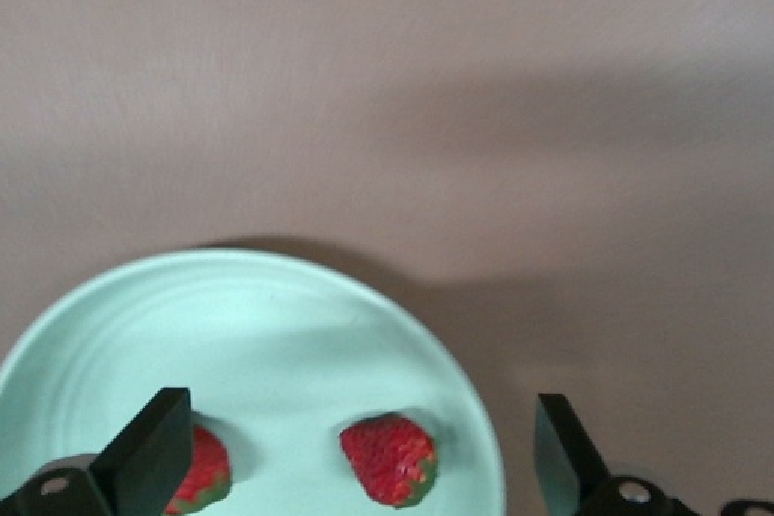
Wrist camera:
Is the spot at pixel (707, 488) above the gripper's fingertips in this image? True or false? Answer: False.
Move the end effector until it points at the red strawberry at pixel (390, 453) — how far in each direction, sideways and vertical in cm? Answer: Needs 0.7 cm to the right and 3.3 cm down to point at the red strawberry at pixel (390, 453).
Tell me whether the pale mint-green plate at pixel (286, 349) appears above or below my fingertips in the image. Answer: The pale mint-green plate at pixel (286, 349) appears above the fingertips in the image.
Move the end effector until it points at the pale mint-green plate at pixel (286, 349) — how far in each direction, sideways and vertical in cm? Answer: Needs 3.4 cm to the left and 0.0 cm up to point at the pale mint-green plate.
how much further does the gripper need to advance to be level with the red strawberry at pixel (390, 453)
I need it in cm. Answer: 4.7 cm forward.
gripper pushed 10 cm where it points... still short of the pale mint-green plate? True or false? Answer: false
